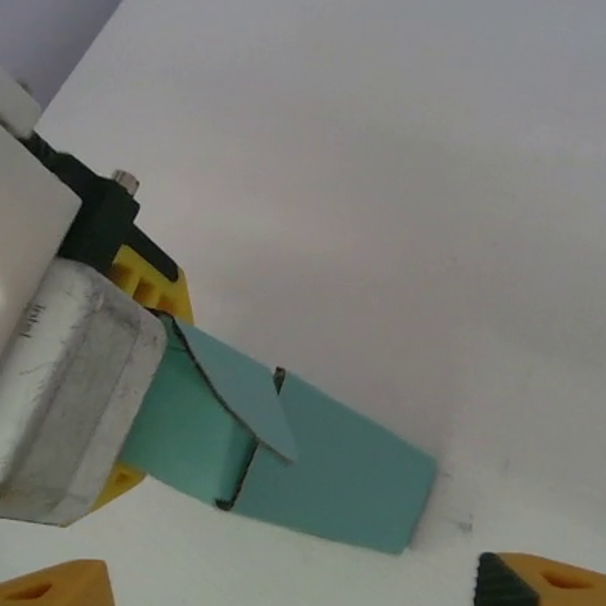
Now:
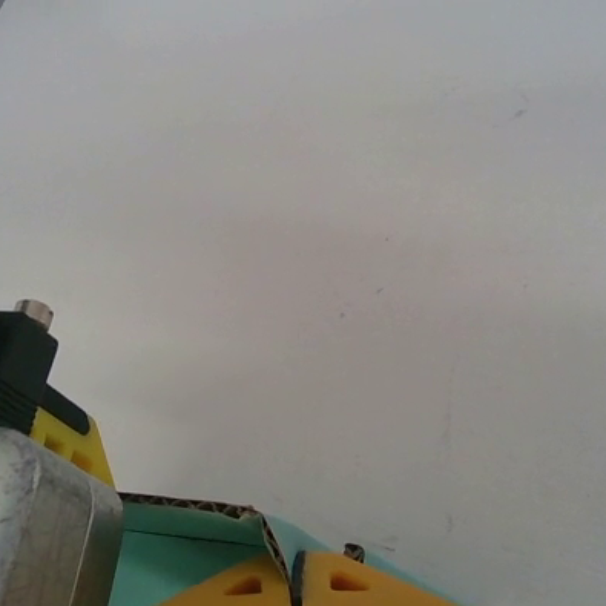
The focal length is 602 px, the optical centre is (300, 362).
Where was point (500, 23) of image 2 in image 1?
out of view
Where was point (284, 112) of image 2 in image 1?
[433, 56]
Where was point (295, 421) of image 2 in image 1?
[380, 351]
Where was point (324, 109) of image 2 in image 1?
[472, 58]
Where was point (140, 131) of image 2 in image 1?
[295, 56]
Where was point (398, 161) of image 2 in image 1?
[531, 122]
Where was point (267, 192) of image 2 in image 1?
[400, 135]
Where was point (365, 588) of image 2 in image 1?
on the gripper
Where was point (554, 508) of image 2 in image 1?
[592, 474]
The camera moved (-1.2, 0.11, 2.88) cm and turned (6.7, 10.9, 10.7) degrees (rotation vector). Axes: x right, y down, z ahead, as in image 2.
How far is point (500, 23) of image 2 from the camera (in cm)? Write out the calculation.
Match in image 1: out of view, so can't triangulate
Estimated depth ≈ 28.9 cm
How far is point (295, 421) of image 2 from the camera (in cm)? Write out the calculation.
Match in image 1: (380, 351)
Lens distortion: small
With the camera's turn undone = (380, 351) rotated by (-6.7, -10.9, -10.7) degrees = (269, 417)
Parallax in x = 269 − 295 = -26 px
Pixels from centre = 269 − 300 = -31 px
Depth = (focal length × move right − pixels from centre × move ahead) ÷ parallax = (602 × (-1.2) − (-31) × 2.88) ÷ (-26) = (-722.4 − (-89.28)) ÷ (-26) = -633.12 ÷ (-26) = 24.4 cm
